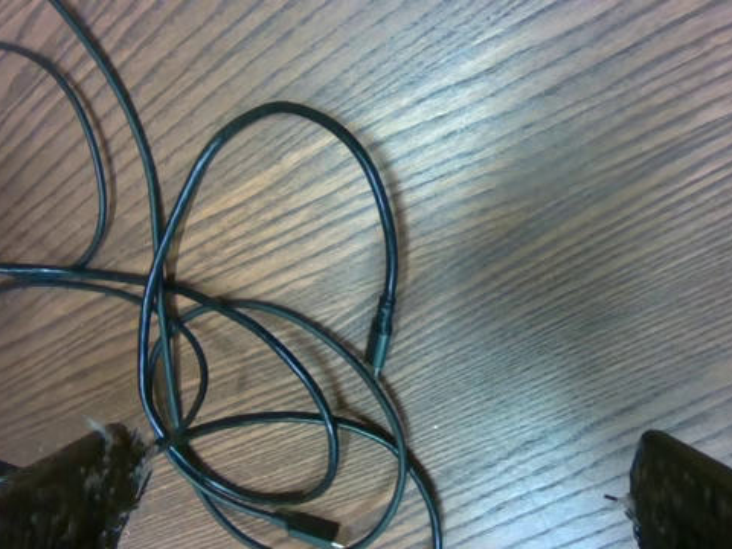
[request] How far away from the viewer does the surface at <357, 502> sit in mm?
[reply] 251 millimeters
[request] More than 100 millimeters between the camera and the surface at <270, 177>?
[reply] yes
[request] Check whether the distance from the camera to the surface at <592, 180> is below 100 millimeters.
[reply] no
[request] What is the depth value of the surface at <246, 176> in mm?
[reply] 230 millimeters
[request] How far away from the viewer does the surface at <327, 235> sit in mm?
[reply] 226 millimeters
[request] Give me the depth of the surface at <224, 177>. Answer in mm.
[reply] 233 millimeters
